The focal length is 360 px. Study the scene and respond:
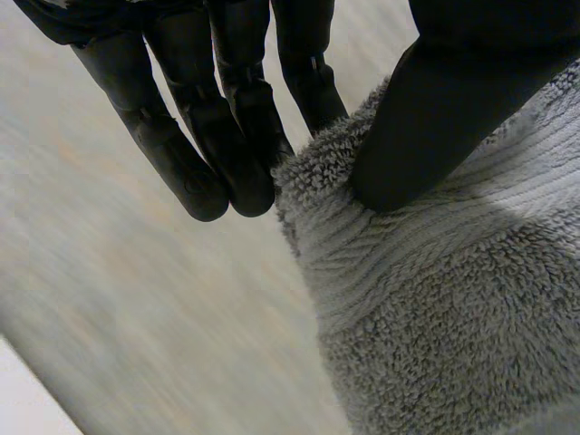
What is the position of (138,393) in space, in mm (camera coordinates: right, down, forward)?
(-212, 240, 489)

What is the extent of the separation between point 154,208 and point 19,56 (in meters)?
0.280

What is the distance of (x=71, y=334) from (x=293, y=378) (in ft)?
1.028

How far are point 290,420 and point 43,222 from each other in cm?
44.3

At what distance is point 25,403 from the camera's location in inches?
18.14

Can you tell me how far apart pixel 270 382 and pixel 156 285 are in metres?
0.212

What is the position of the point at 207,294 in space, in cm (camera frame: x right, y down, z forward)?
(-11.7, 10.4, 50.1)

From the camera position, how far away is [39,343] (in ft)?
1.575

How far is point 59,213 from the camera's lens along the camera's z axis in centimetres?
48.8

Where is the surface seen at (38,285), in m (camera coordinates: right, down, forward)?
(-0.345, 0.090, 0.482)

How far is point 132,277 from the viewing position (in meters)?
0.494

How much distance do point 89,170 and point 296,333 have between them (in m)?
0.371

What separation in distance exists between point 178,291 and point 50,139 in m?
0.277

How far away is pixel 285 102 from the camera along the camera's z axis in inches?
20.84

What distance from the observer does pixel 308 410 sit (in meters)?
0.506

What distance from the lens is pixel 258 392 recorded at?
1.645ft

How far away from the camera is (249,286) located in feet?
1.660

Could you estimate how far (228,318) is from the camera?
0.502m
